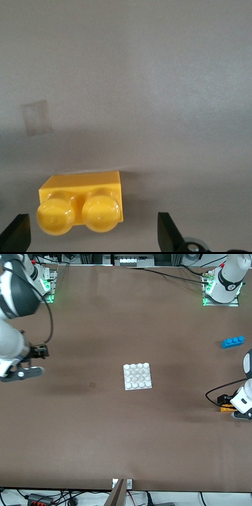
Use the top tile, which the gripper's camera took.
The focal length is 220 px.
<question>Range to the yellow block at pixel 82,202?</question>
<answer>16.0 centimetres</answer>
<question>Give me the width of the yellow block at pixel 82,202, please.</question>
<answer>6.0 centimetres</answer>
